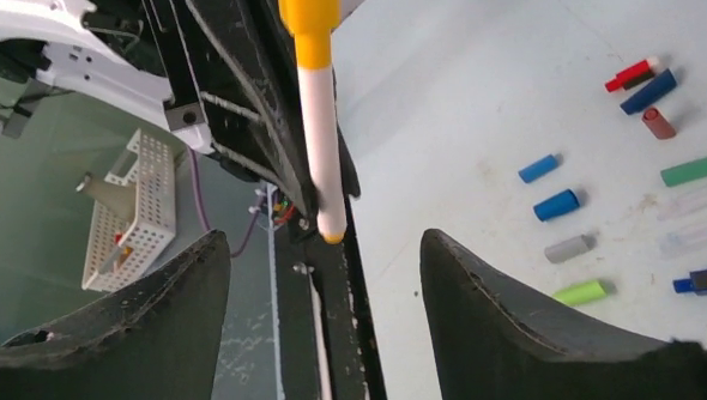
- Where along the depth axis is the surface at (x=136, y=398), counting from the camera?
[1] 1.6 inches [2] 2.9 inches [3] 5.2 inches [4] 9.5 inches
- [2]
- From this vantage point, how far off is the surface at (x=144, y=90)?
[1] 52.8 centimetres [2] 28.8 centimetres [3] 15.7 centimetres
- [1]
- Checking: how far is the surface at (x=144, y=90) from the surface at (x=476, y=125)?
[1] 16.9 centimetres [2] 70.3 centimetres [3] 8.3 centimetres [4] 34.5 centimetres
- [4]
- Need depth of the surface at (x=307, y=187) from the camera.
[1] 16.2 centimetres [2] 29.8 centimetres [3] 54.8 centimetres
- [1]
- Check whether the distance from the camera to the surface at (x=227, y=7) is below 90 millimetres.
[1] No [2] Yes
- [1]
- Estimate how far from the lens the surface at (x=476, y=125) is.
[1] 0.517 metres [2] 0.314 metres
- [1]
